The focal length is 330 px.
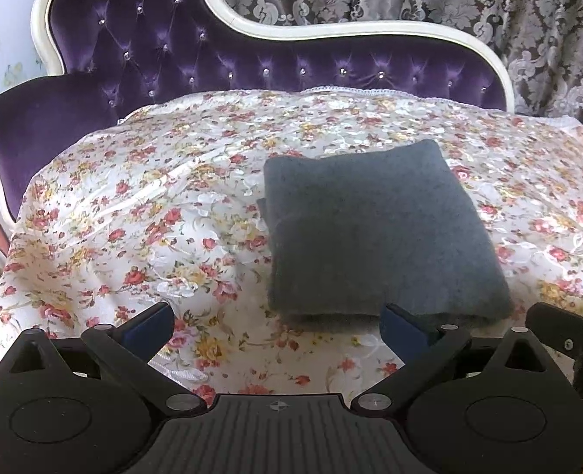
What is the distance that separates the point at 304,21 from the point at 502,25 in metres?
0.548

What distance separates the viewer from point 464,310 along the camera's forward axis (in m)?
0.207

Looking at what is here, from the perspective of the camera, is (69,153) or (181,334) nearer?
(181,334)

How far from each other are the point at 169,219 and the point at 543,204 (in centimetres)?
44.3

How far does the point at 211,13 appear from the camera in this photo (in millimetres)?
658

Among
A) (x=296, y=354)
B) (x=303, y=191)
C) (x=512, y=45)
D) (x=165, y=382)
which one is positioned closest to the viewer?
(x=165, y=382)

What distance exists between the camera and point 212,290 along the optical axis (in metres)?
0.266

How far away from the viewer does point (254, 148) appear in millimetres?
476

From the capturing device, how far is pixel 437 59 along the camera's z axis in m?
0.651

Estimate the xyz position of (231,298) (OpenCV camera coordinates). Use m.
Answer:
(-0.049, 0.051, 0.260)

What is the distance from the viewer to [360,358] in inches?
8.56

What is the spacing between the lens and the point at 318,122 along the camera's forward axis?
21.90 inches

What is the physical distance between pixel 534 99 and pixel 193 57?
951mm

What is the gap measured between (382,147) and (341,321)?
1.080ft

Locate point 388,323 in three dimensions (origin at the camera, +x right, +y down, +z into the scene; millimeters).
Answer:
(40, 35, 125)

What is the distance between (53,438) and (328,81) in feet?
2.676

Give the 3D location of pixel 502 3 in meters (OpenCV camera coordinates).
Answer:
(0.567, -0.606, 0.546)

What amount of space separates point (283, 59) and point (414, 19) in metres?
0.353

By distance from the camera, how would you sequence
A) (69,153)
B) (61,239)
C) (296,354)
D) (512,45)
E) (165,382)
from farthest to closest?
(512,45) → (69,153) → (61,239) → (296,354) → (165,382)

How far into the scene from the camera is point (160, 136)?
0.537m

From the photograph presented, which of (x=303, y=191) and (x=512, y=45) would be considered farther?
(x=512, y=45)

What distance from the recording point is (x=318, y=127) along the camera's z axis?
533 millimetres

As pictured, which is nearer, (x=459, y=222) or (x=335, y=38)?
(x=459, y=222)
